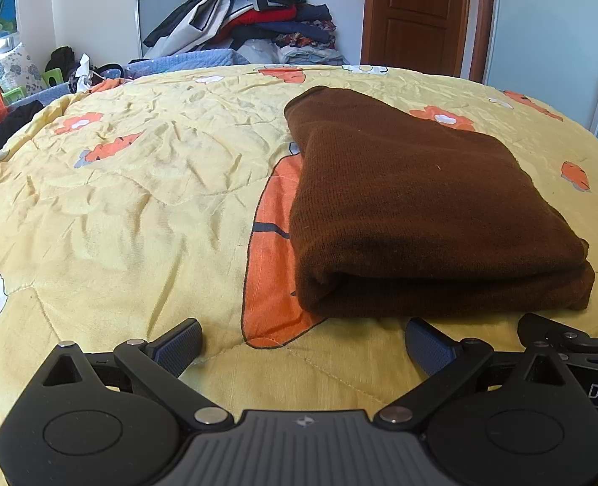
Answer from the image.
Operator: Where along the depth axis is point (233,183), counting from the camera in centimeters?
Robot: 25.2 cm.
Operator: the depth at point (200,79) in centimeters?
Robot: 55.1 cm.
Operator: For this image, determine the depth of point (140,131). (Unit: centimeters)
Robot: 34.9 cm.
